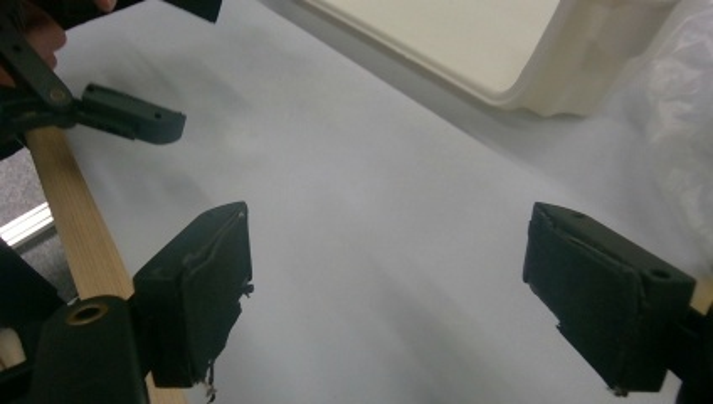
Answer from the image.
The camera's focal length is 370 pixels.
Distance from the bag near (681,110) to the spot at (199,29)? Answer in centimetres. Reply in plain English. Going straight from the spot at (199,29) to the bag near (681,110) covers 32.0 centimetres.
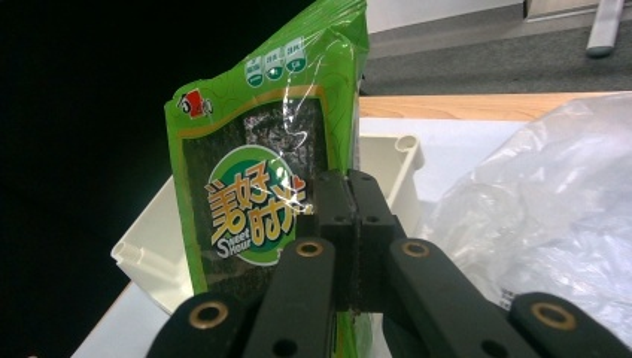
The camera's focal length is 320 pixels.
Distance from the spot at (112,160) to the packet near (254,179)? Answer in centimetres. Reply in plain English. Going straight from the packet near (254,179) to the spot at (112,160) covers 110.6 centimetres.
